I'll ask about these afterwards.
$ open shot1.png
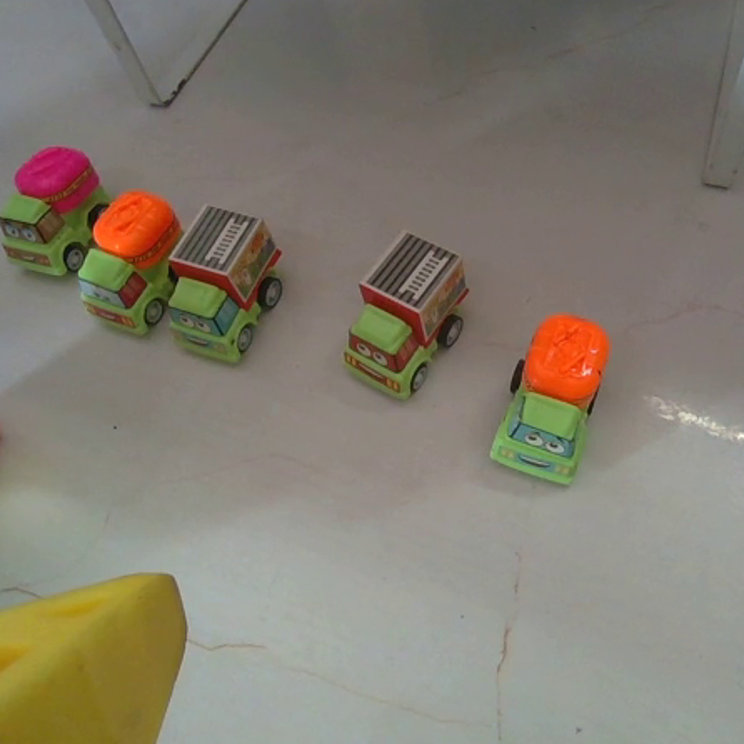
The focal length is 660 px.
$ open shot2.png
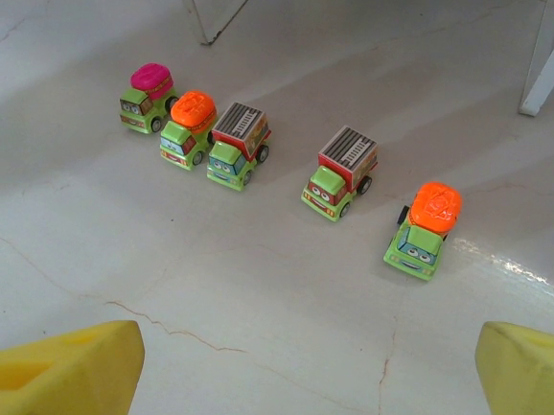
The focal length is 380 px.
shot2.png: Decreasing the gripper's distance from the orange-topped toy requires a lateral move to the right.
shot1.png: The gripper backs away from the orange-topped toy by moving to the left.
